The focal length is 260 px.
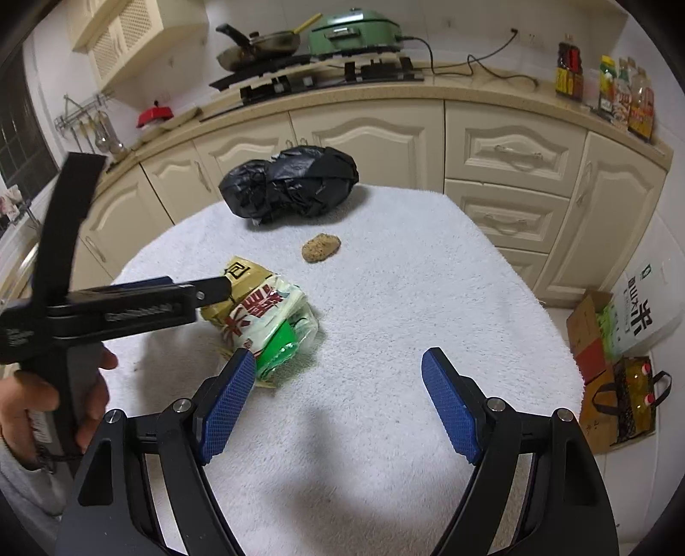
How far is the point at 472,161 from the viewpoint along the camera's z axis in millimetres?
545

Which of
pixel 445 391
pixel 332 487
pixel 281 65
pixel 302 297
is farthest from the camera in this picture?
pixel 281 65

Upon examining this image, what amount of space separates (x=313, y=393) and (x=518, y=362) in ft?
0.44

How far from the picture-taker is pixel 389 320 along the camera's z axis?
0.18 metres

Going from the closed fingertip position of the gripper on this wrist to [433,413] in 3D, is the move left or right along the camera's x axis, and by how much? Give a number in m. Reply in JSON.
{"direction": "right", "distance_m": 0.054}

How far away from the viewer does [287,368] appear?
0.17m

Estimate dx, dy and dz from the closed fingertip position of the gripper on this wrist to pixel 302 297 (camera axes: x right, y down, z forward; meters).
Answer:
(-0.022, -0.027, 0.029)

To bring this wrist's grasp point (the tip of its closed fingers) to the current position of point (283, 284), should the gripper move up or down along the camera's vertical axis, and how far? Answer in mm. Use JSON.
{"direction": "up", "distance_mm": 34}

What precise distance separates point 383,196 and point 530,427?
26.3 centimetres

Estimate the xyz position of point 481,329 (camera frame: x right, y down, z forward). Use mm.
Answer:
(97, 33, 156)

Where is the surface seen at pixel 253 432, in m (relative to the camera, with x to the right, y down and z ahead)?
(-0.053, 0.096, 0.142)

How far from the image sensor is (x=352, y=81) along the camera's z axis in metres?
0.56

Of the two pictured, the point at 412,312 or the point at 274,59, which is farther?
the point at 274,59

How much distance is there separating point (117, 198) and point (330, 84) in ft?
3.03

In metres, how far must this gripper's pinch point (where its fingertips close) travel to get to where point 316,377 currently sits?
0.04

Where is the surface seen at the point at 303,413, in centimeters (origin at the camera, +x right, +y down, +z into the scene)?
(-2.0, 8.1, 14.7)

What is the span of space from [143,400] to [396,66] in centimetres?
99.3

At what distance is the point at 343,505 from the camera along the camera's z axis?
0.340ft

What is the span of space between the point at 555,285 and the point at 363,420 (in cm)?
98.9

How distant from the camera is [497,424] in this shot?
0.06 meters

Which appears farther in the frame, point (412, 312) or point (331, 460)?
point (412, 312)

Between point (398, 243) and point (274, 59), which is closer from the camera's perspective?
point (398, 243)

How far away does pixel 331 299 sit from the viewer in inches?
7.99

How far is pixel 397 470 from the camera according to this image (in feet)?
0.37

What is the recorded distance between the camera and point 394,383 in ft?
0.49

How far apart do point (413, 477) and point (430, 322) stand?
10.3 centimetres

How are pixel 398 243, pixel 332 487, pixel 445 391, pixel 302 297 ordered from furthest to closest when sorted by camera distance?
pixel 398 243
pixel 302 297
pixel 332 487
pixel 445 391
